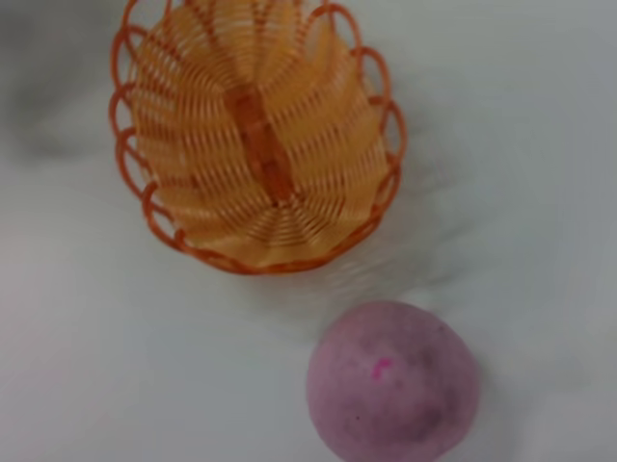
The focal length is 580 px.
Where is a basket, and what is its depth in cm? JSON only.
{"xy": [257, 137], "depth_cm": 29.6}
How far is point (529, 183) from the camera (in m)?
0.281
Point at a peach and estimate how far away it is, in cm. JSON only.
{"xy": [393, 383], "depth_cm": 20.1}
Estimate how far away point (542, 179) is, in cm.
28.1
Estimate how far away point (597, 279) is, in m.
0.259
